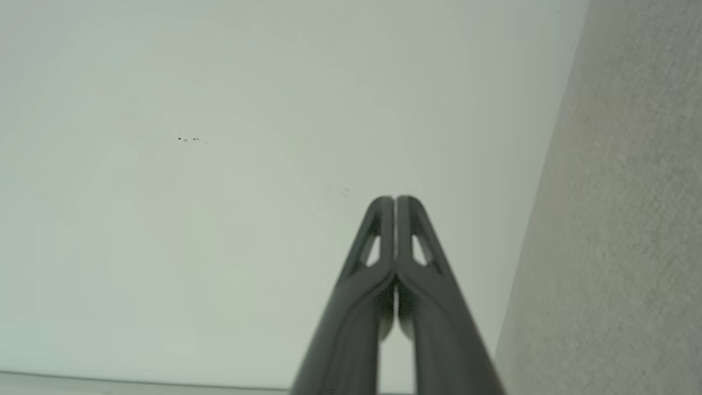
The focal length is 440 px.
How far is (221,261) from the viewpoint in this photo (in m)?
0.79

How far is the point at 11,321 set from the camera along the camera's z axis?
2.978 feet

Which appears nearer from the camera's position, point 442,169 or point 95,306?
point 442,169

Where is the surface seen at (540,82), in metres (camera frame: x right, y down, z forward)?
(0.264, -0.161, 0.577)

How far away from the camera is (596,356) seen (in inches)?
11.09

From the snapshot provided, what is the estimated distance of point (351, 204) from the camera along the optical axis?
0.73 m

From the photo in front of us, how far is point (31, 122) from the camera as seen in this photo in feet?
2.25

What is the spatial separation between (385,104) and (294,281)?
14.39 inches

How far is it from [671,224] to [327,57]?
0.48 m

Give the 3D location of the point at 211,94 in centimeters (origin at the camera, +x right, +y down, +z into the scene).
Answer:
(-20.1, -15.0, 64.4)

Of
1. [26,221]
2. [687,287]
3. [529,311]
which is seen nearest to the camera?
[687,287]

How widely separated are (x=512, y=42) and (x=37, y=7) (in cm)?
63.0

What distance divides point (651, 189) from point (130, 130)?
687mm

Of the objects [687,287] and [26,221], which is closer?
[687,287]

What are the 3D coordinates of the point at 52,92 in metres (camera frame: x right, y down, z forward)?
(-0.435, -0.153, 0.659)

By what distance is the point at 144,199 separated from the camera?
0.73 metres

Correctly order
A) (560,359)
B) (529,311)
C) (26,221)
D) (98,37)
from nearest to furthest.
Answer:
1. (560,359)
2. (529,311)
3. (98,37)
4. (26,221)

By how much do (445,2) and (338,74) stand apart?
17.3 cm

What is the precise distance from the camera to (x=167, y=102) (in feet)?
2.15

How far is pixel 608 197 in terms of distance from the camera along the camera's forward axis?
273mm

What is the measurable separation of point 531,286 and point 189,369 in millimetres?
771

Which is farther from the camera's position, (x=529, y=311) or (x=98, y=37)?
(x=98, y=37)

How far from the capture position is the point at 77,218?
0.76 m
